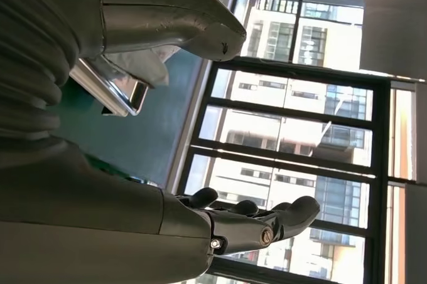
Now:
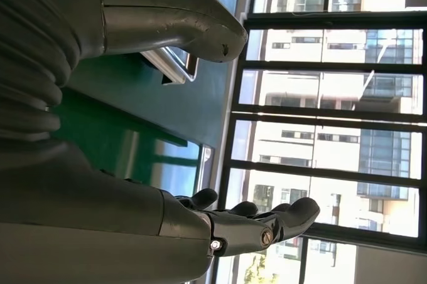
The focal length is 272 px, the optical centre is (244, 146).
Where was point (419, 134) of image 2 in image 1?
[367, 185]
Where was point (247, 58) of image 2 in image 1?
[213, 95]
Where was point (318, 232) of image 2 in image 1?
[267, 278]
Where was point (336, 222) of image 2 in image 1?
[288, 266]
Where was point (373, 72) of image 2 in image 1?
[330, 122]
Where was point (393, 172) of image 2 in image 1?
[344, 218]
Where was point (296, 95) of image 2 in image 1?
[258, 135]
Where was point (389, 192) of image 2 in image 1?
[340, 238]
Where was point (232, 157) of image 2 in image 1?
[186, 191]
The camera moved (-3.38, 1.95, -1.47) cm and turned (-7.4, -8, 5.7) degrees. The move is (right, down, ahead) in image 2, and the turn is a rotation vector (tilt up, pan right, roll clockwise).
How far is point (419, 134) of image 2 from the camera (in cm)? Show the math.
Match in image 1: (367, 185)
Lens distortion: small
With the camera's turn undone = (367, 185) rotated by (7.4, 8, -5.7) degrees = (417, 136)
Parallax in x = 417 - 419 = -2 px, too small to triangulate
Depth ≈ 243.9 cm
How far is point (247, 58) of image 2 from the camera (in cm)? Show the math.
Match in image 1: (213, 95)
Lens distortion: small
With the camera's turn undone = (213, 95) rotated by (7.4, 8, -5.7) degrees = (244, 60)
Parallax in x = 244 - 247 = -3 px, too small to triangulate
Depth ≈ 313.9 cm
